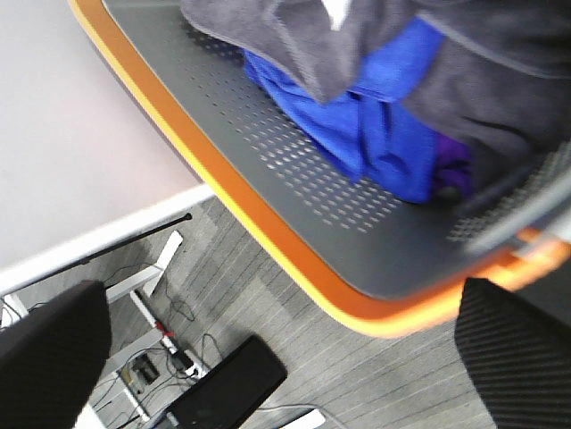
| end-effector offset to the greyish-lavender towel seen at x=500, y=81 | right by 150 millimetres, up by 37 millimetres, forward by 206 millimetres |
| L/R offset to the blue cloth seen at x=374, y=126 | right by 81 millimetres |
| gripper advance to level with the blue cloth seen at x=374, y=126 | 268 millimetres |
